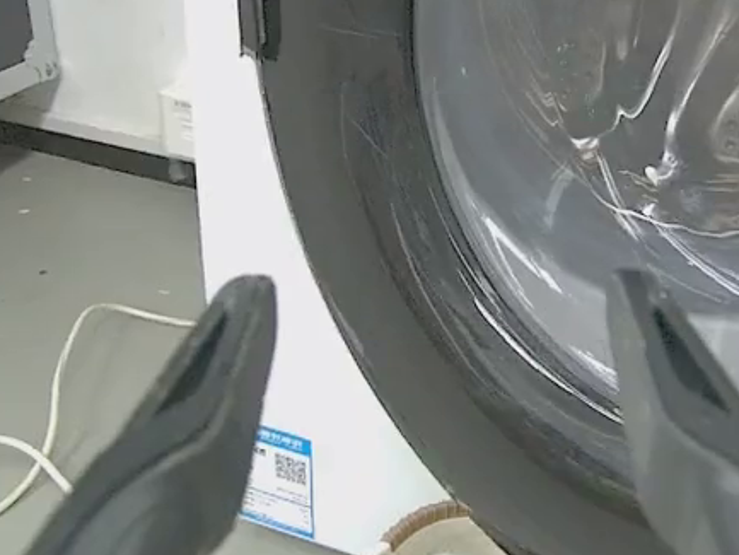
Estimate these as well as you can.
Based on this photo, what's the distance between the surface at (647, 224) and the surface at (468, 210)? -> 103 mm
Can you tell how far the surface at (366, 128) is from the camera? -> 443 mm
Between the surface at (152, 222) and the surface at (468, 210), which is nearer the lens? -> The surface at (468, 210)
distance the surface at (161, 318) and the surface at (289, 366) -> 447 mm
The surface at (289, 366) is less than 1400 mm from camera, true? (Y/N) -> Y
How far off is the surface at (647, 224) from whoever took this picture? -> 459 mm
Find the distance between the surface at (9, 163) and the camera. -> 1359 mm
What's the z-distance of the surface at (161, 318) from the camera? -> 995 mm
